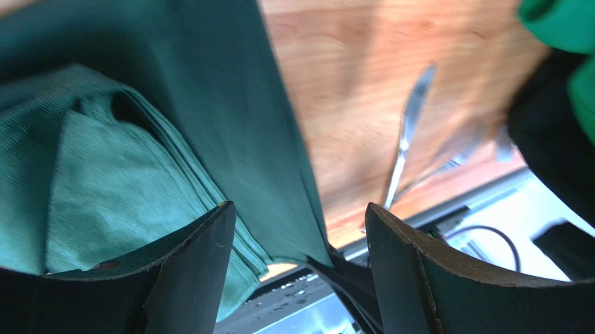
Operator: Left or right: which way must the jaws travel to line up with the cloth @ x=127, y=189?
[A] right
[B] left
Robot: [B]
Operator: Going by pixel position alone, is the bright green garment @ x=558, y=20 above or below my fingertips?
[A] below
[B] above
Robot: [B]
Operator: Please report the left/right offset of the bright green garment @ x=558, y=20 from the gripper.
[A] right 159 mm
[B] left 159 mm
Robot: [A]
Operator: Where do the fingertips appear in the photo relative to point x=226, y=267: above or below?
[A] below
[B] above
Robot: [B]
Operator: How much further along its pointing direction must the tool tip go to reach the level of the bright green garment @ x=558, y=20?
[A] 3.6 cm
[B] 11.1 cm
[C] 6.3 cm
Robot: [B]
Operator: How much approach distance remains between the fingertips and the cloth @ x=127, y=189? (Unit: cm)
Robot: 0.7 cm
